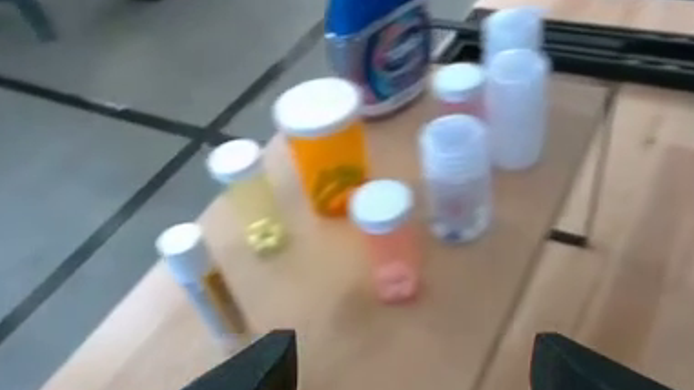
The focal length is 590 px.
> how far from the pink bottle near (381, 199) are the gripper tips right now
A rough figure will do.
16 cm.
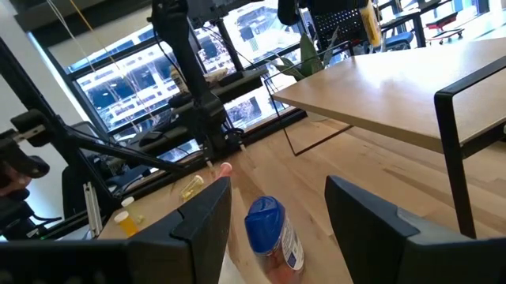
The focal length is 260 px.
> how far from the bottle near (274, 243) are the gripper tips right now
A rough figure will do.
17 cm.
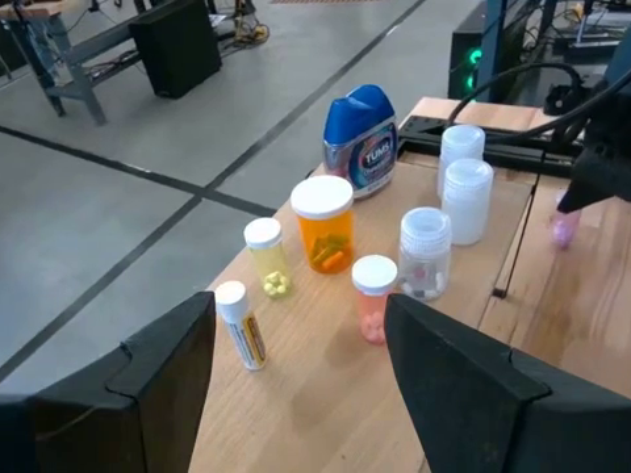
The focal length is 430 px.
> how far from the yellow vial near (262, 231) are the gripper tips right now
A rough figure will do.
19 cm.
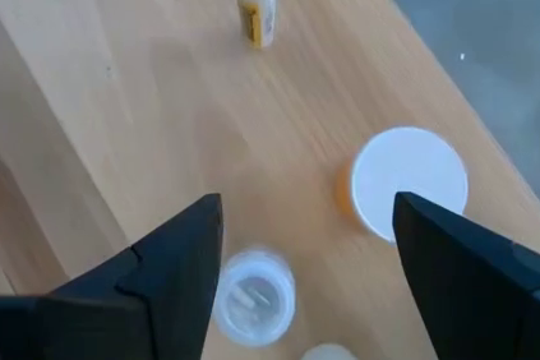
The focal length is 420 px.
> how far from the white cap near (409, 162) are the gripper tips right now
A rough figure will do.
7 cm.
